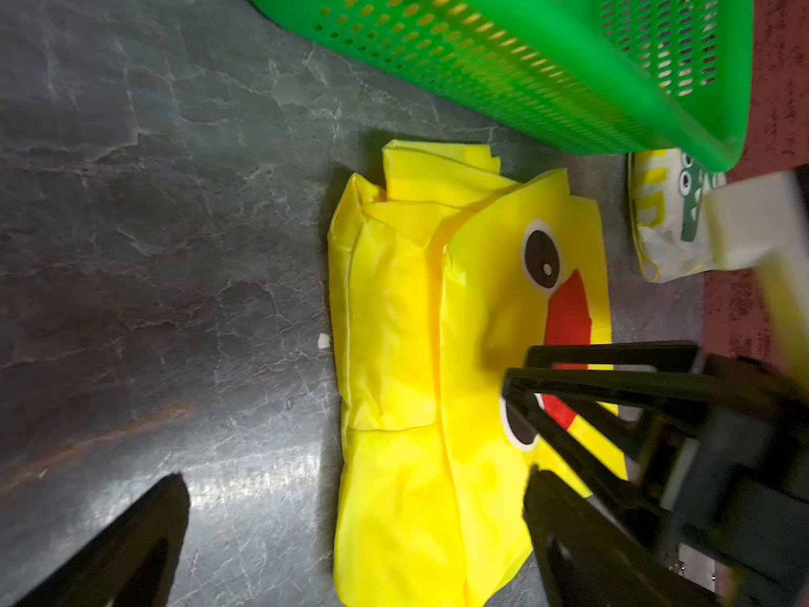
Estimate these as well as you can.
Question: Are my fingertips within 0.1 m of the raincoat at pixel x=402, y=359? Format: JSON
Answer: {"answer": true}

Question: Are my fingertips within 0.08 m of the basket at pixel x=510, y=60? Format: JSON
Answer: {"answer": false}

